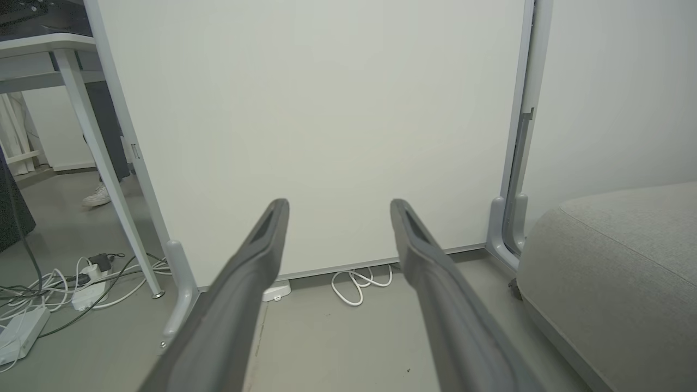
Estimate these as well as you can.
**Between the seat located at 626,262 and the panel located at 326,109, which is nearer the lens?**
seat

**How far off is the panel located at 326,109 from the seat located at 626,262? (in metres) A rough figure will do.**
0.63

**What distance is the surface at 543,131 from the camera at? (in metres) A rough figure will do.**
0.76

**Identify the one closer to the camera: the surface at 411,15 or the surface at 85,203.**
surface at 411,15

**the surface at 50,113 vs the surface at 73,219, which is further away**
surface at 50,113

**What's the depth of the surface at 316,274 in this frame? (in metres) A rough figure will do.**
0.82

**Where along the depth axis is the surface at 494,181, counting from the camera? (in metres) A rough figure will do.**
0.80

